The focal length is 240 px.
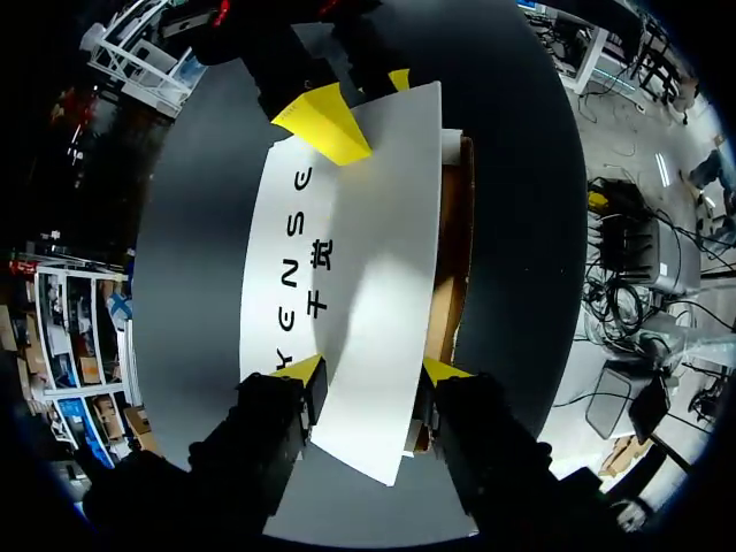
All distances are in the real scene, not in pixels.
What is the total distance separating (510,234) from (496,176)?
0.141 feet

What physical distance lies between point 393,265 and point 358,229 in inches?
0.90

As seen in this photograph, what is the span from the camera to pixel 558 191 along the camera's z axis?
131 millimetres

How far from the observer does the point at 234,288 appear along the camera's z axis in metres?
0.22

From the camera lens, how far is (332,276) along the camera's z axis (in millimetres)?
107

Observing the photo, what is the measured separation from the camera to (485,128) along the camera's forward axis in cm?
15.0

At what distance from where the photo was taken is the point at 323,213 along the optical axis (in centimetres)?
11.3

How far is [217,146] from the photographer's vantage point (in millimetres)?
252

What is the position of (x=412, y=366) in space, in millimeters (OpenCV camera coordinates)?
(15, 35, 82)

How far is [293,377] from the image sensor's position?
8.5 cm

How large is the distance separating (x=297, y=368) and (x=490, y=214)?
0.485 ft

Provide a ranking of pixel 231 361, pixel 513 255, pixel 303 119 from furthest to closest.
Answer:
pixel 231 361 > pixel 513 255 > pixel 303 119

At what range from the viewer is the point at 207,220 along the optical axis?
240 millimetres

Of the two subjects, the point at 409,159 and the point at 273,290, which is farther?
the point at 273,290

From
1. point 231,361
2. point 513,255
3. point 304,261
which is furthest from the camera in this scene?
point 231,361

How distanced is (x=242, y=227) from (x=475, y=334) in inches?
8.93

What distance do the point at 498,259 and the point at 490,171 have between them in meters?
0.06

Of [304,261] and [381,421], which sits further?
[304,261]

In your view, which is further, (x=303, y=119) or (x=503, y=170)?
(x=503, y=170)

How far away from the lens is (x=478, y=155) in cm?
15.2

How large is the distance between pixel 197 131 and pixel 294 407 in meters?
0.45

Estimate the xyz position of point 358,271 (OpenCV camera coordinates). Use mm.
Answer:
(-5, 1, 98)

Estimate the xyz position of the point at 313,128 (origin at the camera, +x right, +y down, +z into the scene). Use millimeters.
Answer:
(-22, -56, 82)
